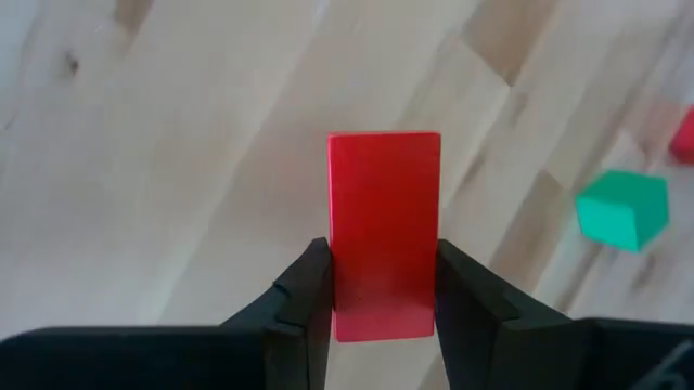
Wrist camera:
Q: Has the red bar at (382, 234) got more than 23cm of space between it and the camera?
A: no
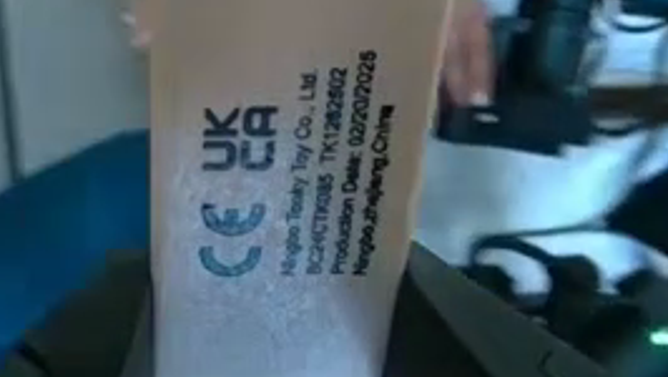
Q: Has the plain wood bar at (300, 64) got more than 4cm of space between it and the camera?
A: yes
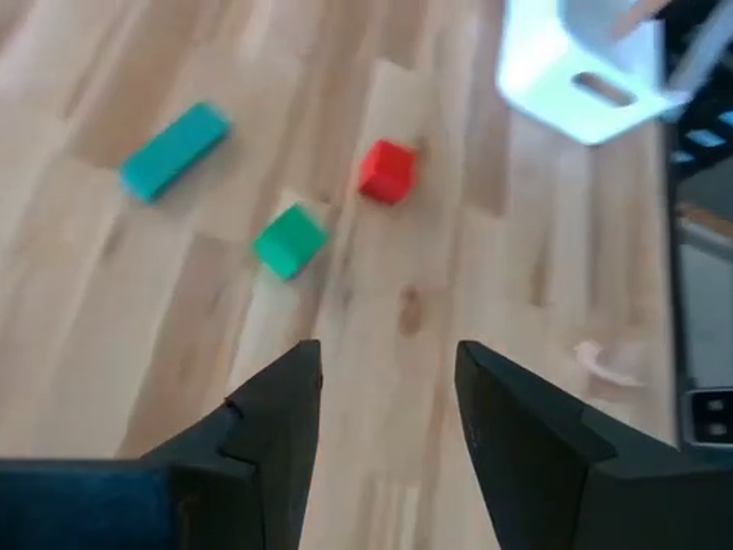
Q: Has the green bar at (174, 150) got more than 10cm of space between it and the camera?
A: yes
